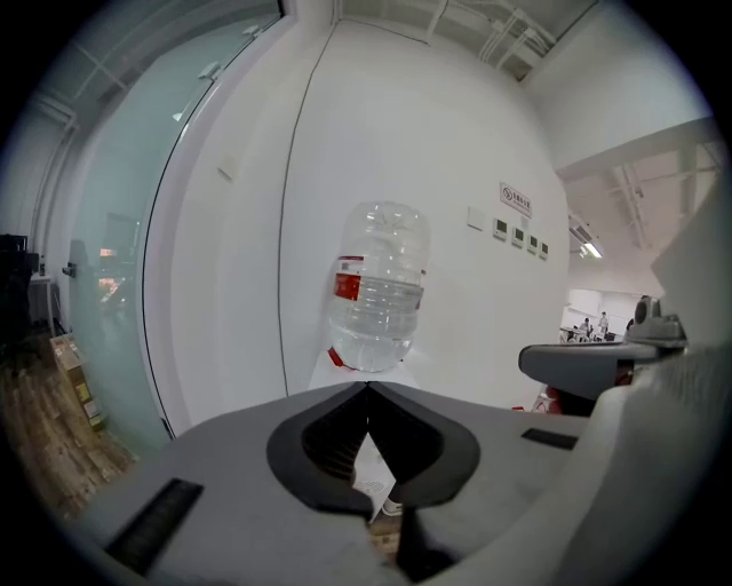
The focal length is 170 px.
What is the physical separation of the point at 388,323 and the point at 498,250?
2.370 feet

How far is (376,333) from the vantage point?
404 millimetres

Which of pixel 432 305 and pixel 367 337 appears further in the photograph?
pixel 432 305

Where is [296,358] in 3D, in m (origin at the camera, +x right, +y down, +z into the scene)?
(-0.272, 0.251, 0.616)

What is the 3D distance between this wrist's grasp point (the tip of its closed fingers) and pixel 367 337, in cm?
30.0

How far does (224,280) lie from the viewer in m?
0.549

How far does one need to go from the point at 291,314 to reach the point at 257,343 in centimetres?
18.8

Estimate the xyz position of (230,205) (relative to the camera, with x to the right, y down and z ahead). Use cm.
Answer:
(-53.1, -34.4, 52.3)

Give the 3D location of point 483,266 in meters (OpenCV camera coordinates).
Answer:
(0.536, -0.129, 0.707)

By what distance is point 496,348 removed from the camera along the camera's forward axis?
76.5 cm

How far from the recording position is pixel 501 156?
671 millimetres

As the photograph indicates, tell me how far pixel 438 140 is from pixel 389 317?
2.792ft

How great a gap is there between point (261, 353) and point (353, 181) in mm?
753

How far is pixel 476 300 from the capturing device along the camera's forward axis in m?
0.717

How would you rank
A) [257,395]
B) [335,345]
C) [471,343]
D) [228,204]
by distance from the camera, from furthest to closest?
[471,343]
[257,395]
[228,204]
[335,345]

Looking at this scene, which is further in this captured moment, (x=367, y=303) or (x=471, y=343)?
(x=471, y=343)

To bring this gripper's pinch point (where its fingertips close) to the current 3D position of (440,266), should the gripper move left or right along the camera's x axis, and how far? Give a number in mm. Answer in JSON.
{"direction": "right", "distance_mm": 295}

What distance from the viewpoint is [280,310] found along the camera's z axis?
23.31 inches

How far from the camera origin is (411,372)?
705 mm

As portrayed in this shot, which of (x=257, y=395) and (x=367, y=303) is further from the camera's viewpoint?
(x=257, y=395)

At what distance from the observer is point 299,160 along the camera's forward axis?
1.787ft

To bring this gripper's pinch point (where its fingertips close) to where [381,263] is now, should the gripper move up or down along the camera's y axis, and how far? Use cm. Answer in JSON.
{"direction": "up", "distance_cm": 12.3}

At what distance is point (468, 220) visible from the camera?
67.3 centimetres

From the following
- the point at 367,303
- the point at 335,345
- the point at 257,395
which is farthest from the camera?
the point at 257,395

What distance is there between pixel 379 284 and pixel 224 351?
68.8cm

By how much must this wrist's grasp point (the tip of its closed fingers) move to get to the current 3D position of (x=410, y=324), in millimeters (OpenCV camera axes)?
(103, 27, 329)

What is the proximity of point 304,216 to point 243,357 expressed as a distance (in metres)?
0.602
